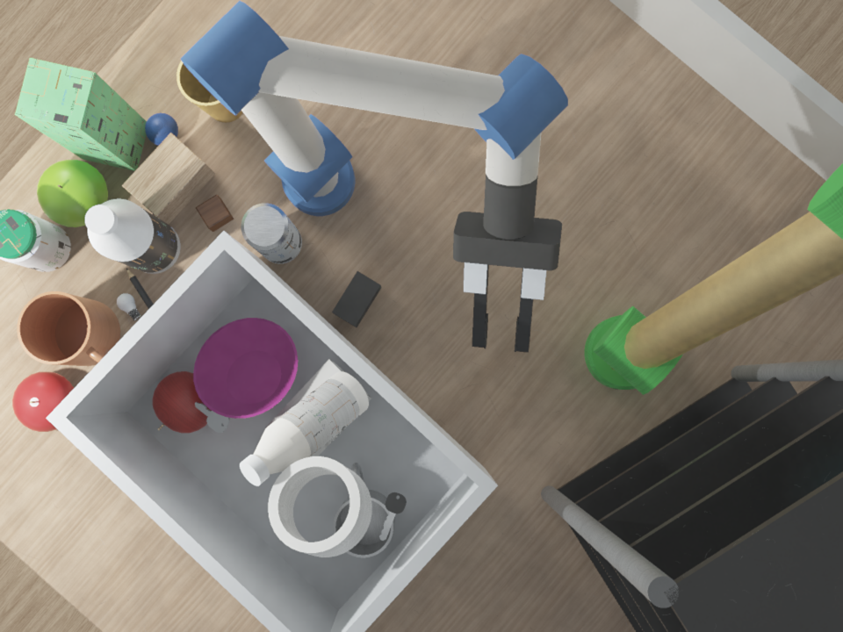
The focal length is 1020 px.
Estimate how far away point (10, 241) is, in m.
1.134
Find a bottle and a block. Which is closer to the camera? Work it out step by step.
Bottle: at (133, 236), depth ≈ 109.1 cm
Block: at (356, 299), depth ≈ 121.9 cm
Compare the depths: 109.1 < 121.9
Answer: bottle
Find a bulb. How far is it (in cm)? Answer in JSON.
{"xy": [128, 305], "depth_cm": 123.4}
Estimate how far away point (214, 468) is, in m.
1.236
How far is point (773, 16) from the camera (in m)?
2.069
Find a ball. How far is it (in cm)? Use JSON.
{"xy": [161, 127], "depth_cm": 122.8}
